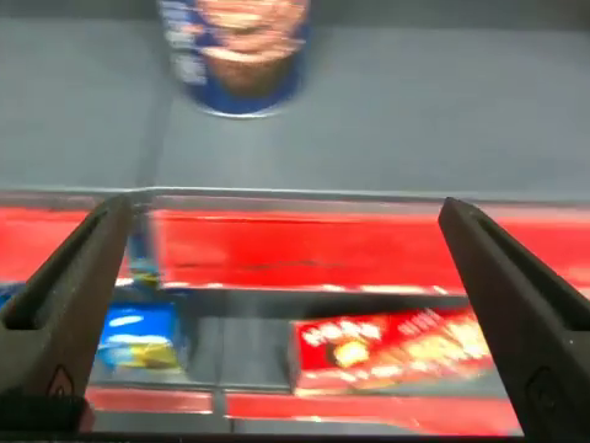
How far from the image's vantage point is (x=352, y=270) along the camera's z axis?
193 mm

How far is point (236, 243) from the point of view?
18.4 centimetres

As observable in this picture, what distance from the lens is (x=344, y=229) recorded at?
182 millimetres

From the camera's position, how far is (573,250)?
19.9cm

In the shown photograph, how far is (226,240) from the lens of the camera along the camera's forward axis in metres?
0.184
